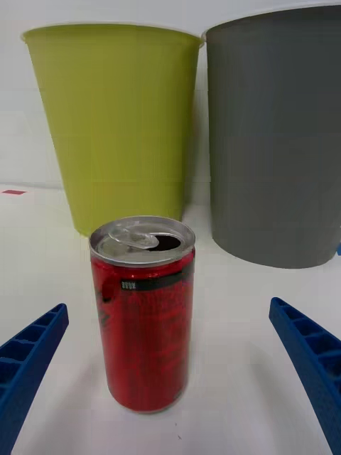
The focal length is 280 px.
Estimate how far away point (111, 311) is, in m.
0.131
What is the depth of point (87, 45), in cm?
24.8
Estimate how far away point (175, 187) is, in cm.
36.8
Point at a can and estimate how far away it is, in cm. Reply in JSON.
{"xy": [144, 313], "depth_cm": 12.7}
